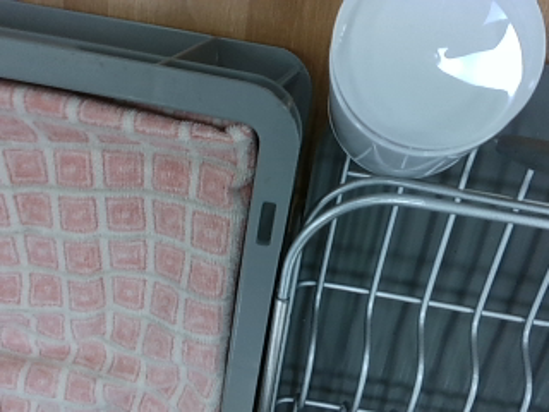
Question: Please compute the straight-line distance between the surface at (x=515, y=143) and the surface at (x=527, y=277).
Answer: roughly 144 mm

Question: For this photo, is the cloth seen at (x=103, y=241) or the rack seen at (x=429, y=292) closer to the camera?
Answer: the cloth

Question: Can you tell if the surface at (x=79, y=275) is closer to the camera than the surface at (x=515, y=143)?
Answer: no

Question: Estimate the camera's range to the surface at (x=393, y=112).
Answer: roughly 175 mm

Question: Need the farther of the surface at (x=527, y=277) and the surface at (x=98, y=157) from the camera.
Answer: the surface at (x=527, y=277)

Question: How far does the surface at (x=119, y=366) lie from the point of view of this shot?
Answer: roughly 282 mm

